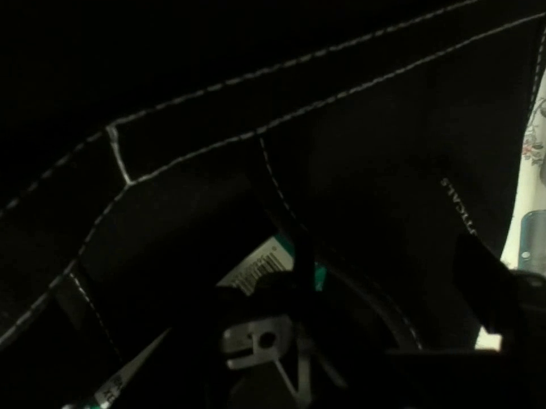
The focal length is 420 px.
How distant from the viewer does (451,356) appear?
0.301ft

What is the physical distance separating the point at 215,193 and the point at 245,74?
5.3 cm

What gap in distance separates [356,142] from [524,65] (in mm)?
104

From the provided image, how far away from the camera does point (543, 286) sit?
4.51 inches

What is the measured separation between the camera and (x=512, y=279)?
121 mm

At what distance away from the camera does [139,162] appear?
12.8 cm

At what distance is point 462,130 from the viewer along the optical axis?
0.204 metres

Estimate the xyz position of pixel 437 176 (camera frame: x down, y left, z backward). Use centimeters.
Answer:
(-1.4, -8.3, -20.4)

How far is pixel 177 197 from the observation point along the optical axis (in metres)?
0.161

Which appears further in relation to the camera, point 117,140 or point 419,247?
point 419,247

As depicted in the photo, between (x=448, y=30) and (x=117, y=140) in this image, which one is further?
(x=448, y=30)

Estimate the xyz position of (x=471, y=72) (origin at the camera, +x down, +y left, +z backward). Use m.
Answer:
(-0.064, -0.095, -0.193)

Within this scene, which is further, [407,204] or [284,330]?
[407,204]

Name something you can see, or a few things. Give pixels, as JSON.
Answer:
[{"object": "small white barcoded box", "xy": [260, 266]}]

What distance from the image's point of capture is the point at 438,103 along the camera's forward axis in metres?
0.193

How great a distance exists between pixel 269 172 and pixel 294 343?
0.226 ft

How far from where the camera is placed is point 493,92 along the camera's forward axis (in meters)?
0.203

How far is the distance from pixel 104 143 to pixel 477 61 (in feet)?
0.552
